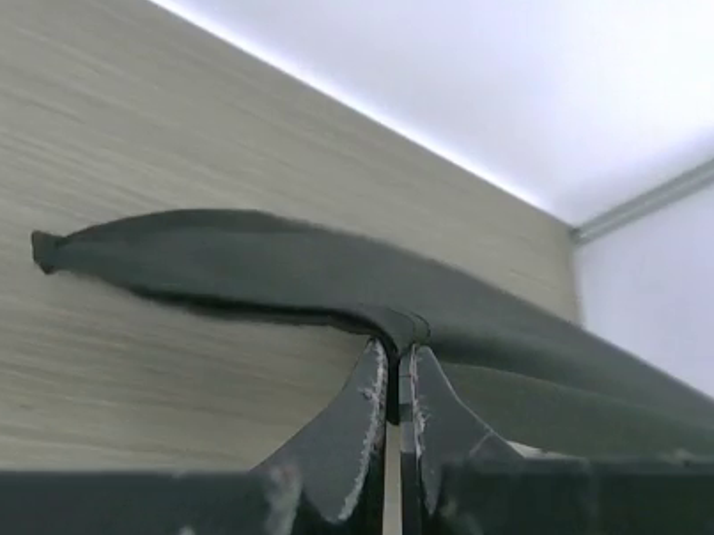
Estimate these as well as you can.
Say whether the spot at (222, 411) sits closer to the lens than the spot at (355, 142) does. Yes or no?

Yes.

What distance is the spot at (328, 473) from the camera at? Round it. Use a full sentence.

From the viewpoint of this photo, the spot at (328, 473) is 3 in away.

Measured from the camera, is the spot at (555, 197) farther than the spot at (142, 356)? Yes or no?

Yes.

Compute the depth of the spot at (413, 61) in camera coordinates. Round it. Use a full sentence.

From the viewpoint of this photo, the spot at (413, 61) is 34 in away.

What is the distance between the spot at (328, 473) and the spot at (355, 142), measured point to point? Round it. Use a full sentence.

The distance of the spot at (328, 473) from the spot at (355, 142) is about 33 in.

